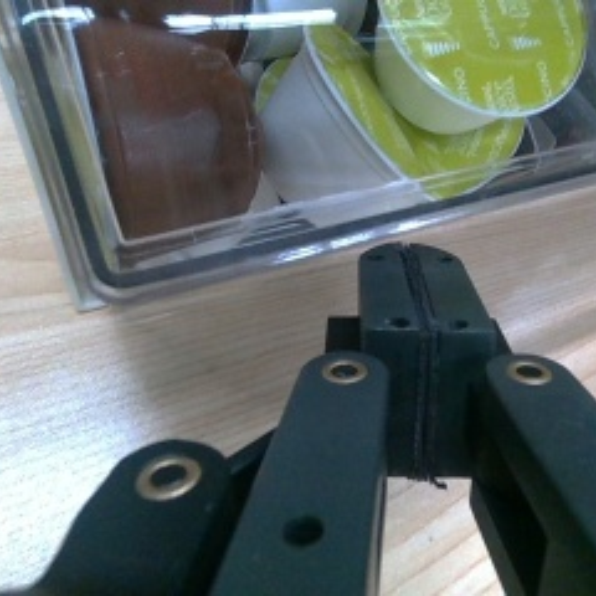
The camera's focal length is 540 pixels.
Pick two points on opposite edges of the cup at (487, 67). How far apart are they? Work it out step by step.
True size ≈ 5.0 cm
Edge pixels: (376, 67), (582, 67)
Size in the image = 582 - 376 = 206 px
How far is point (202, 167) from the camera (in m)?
0.10
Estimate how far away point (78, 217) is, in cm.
8.0
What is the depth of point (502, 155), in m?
0.13
